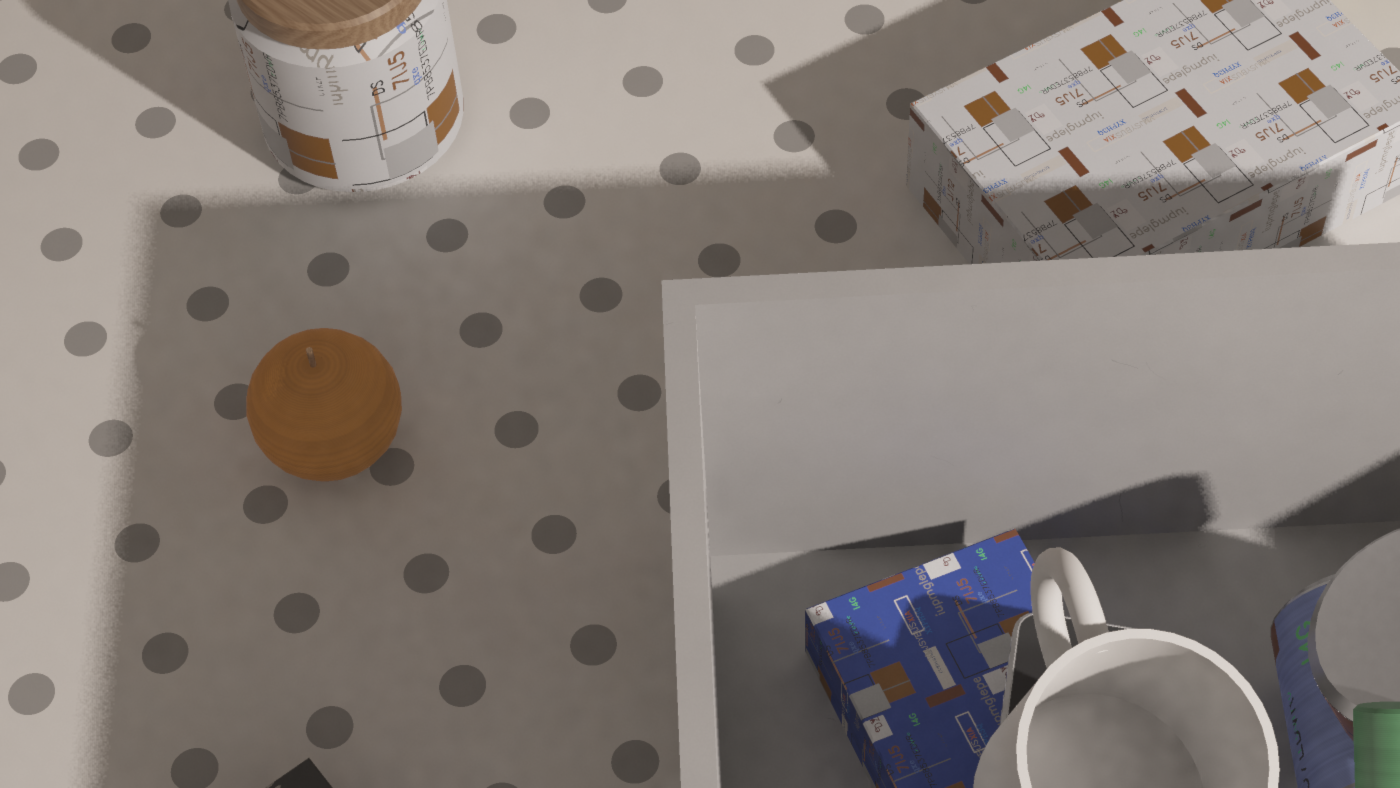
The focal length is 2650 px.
1. For my depth test, please say which of the mug near (1125, 705) and the point at (31, 544) is the farther object.
point at (31, 544)
2. Along the viewing direction, how far away is the point at (416, 189)? Use centimetres. Roughly is fine.
113
3. Tell me the distance from the camera to the point at (28, 407). Use centimetres. Roughly is fine.
108
